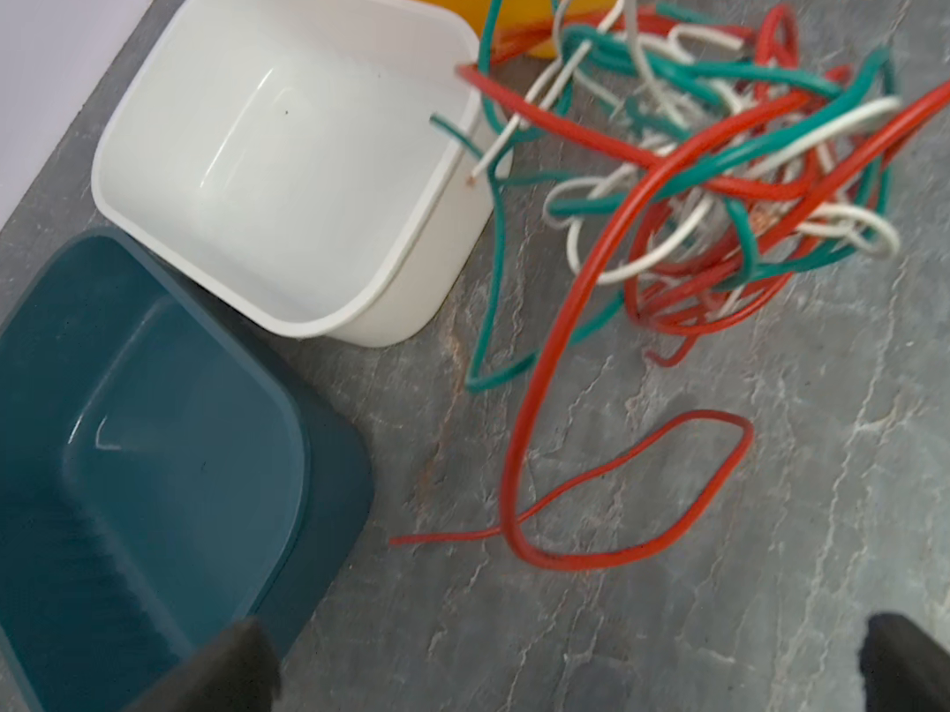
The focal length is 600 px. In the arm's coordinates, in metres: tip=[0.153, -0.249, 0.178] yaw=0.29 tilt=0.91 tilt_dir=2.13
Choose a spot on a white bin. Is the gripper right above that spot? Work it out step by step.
White bin: pixel (281, 173)
Where the gripper would land: (679, 615)
Error right in the image ~ -0.231 m
Error up in the image ~ 0.242 m
Image right, in the arm's axes = (cos(yaw), sin(yaw)) = (cos(0.29), sin(0.29)) = (0.958, 0.286)
Image up, in the arm's axes = (-sin(yaw), cos(yaw)) = (-0.286, 0.958)
Move = error right * image right + error up * image up = -0.231 * (0.958, 0.286) + 0.242 * (-0.286, 0.958) = (-0.291, 0.166) m
Target = tip + move = (0.153, -0.249) + (-0.291, 0.166) = (-0.138, -0.083) m
Length of the move = sqrt((-0.291)**2 + 0.166**2) = 0.335 m
Lined up (within 0.02 m)? 0.335 >= 0.02, so no
